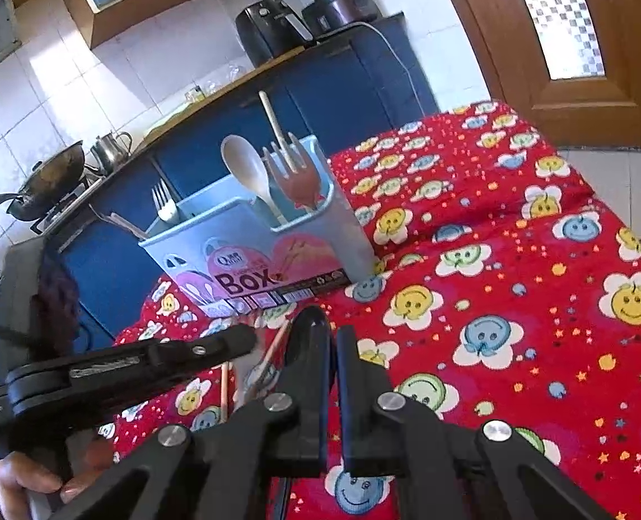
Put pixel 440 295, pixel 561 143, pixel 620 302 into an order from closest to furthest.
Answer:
pixel 620 302 → pixel 440 295 → pixel 561 143

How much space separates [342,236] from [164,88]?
131.4 centimetres

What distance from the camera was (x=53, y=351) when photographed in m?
0.142

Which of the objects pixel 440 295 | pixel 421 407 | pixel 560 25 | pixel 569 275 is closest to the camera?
pixel 421 407

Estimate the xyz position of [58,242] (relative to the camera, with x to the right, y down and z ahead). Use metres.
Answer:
(-0.626, -0.036, 0.645)

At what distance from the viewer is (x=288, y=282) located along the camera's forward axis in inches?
11.25

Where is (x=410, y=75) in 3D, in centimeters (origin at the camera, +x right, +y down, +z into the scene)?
(39.7, -82.4, 133.8)

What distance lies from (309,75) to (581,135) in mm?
1138

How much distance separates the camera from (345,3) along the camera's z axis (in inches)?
45.25

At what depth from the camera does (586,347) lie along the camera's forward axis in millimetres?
129

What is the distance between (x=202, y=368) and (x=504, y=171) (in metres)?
0.294

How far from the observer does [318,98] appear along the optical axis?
3.462ft

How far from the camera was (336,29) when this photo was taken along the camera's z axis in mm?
1236

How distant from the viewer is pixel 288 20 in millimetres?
1065

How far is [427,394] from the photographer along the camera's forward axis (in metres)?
0.163

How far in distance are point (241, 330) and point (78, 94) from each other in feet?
4.411

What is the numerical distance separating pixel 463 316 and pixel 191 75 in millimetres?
1463

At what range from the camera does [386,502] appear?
0.415ft

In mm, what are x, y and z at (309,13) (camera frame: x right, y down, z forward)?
(-55, -1094, 1239)

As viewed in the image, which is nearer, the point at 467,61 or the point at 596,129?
the point at 596,129

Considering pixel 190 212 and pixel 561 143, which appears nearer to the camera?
pixel 190 212

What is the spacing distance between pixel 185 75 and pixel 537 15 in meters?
1.449

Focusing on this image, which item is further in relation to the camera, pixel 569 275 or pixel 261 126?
pixel 261 126
